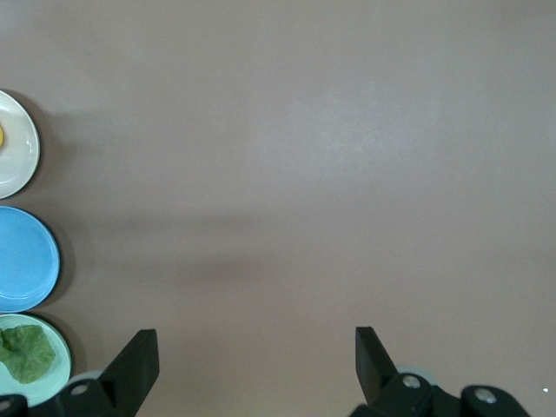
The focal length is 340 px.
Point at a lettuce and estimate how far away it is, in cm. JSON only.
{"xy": [28, 355], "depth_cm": 63.6}
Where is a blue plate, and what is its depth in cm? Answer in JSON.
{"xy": [29, 254], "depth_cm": 61.6}
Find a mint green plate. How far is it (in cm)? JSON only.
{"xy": [41, 390], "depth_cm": 64.6}
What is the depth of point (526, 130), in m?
0.583
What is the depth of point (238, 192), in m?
0.606
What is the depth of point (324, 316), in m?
0.629
